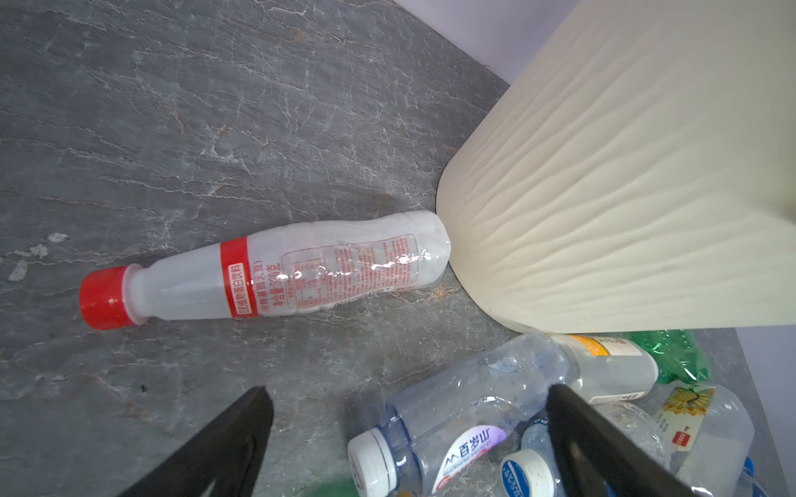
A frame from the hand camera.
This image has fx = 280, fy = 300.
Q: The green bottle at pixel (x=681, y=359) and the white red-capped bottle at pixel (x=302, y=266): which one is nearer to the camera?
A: white red-capped bottle
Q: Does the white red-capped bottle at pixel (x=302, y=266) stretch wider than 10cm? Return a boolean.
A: false
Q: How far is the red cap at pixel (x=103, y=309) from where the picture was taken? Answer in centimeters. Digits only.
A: 13.8
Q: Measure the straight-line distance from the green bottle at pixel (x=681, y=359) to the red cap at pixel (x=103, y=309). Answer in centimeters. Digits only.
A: 51.7
